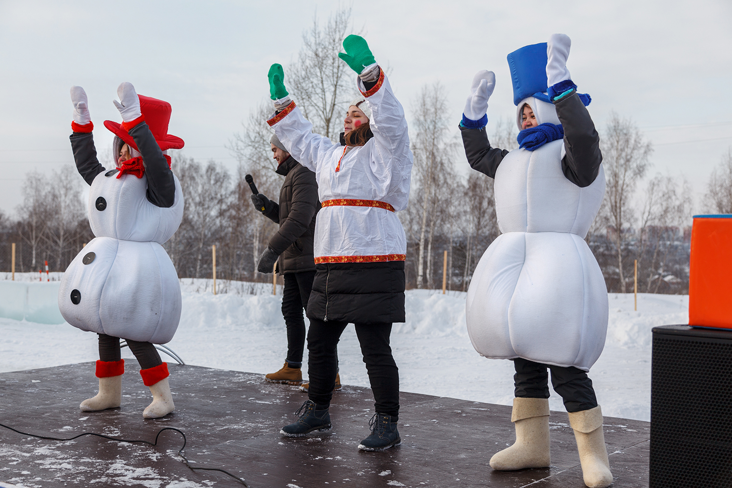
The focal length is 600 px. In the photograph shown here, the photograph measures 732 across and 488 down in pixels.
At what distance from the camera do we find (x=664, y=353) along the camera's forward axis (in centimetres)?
195

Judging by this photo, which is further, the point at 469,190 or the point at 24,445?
the point at 469,190

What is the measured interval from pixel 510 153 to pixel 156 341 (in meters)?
2.15

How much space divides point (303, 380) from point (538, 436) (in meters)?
2.54

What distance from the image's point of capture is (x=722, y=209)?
2417cm

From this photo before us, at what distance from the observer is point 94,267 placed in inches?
127

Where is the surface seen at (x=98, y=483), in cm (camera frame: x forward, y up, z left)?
(225, -90, 100)

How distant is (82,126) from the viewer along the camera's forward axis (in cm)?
362

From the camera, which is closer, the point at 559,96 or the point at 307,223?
the point at 559,96

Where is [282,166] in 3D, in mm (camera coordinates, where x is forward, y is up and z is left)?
(4285, 553, 594)

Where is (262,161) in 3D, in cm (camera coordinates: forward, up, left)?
(1656, 226, 284)

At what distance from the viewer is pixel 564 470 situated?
2480mm

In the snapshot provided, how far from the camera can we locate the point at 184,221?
29.4 m

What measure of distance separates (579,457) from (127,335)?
7.68 ft

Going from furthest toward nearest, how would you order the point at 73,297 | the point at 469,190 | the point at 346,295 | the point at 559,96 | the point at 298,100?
the point at 469,190 → the point at 298,100 → the point at 73,297 → the point at 346,295 → the point at 559,96

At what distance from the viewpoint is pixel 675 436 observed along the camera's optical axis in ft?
6.25

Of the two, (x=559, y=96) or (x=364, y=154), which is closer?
(x=559, y=96)

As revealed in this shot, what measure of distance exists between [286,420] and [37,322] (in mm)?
9183

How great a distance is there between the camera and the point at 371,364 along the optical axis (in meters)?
2.78

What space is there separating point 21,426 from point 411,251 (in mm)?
21866

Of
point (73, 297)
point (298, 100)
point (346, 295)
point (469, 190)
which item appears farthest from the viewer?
point (469, 190)

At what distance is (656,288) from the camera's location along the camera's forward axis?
908 inches

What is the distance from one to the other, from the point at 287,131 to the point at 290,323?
1.80 m
